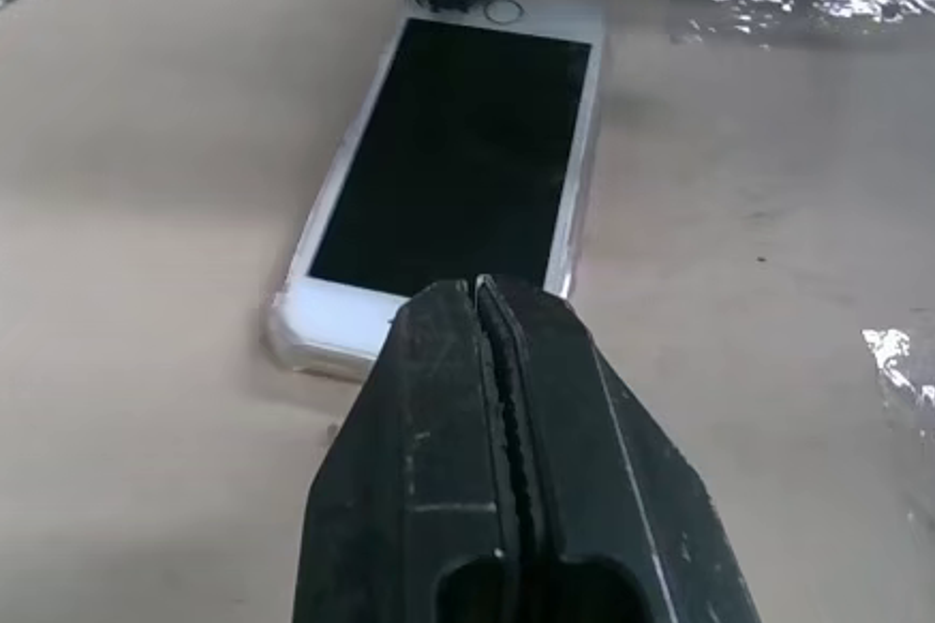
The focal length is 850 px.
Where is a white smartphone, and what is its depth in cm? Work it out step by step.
Pixel: (461, 172)
Edges: (329, 169), (583, 211)
Span in the image = sqrt((583 - 329)**2 + (211 - 169)**2) = 257 px
True span ~ 6.2 cm
Distance from the camera = focal length * true span / span in the image = 850 * 6.2 / 257 = 20.5 cm
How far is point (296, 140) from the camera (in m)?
0.226
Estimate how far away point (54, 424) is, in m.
0.175
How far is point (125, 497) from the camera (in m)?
0.164
